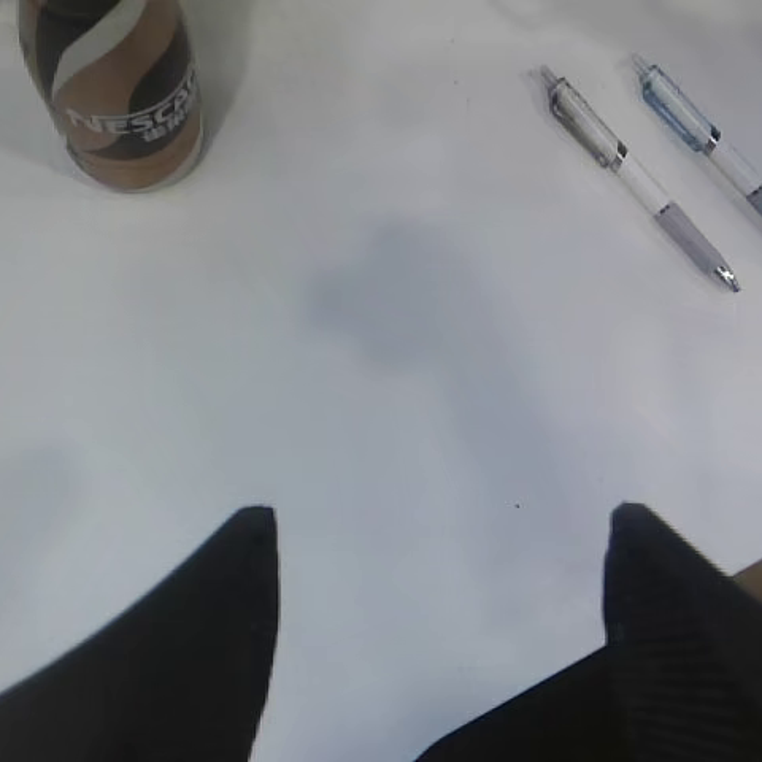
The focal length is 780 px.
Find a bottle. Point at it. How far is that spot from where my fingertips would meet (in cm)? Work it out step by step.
Where the fingertips would meet: at (443, 561), depth ≈ 12.0 cm
Bottle: at (108, 62), depth ≈ 25.7 cm
Ahead = object depth − fingertip depth = 25.7 − 12.0 = 13.7 cm
Right of the fingertips ≈ -10.6 cm
Down from the fingertips ≈ -12.7 cm
Distance = √(ahead² + right² + down²) = √(13.7² + (-10.6)² + (-12.7)²) = 21.5 cm
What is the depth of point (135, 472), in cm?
31.5
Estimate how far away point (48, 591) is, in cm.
29.9
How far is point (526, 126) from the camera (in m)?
0.391
